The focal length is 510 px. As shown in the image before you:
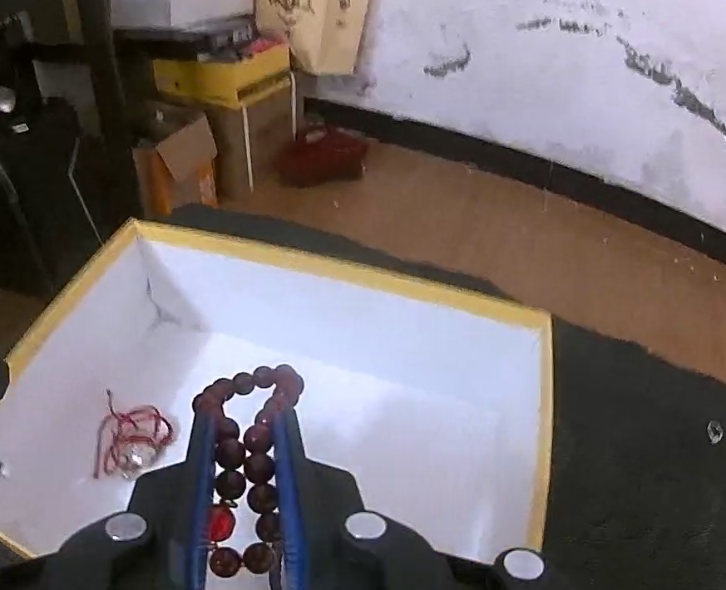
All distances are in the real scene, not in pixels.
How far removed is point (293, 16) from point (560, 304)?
1063 mm

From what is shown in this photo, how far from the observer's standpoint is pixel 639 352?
458mm

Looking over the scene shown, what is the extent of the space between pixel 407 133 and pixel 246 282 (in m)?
1.372

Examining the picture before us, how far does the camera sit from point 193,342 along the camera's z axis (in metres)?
0.405

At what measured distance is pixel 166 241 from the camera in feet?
1.166

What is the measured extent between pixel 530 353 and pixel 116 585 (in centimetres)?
30.7

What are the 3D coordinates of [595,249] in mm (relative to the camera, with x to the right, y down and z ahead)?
(674, -128, 1350)

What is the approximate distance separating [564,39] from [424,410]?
1293 mm

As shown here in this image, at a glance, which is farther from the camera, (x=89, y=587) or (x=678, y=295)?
(x=678, y=295)

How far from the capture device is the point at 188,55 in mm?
974

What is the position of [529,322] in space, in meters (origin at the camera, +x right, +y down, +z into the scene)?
(0.109, 0.017, 0.319)

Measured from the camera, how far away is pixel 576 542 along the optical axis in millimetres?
316

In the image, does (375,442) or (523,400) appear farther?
(375,442)

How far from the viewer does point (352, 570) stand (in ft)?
0.239

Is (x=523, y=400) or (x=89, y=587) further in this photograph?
(x=523, y=400)

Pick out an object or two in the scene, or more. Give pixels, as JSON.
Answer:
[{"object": "dark red bead bracelet", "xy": [256, 426]}]

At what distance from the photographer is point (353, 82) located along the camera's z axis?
1575mm

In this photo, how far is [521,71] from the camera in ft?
4.426
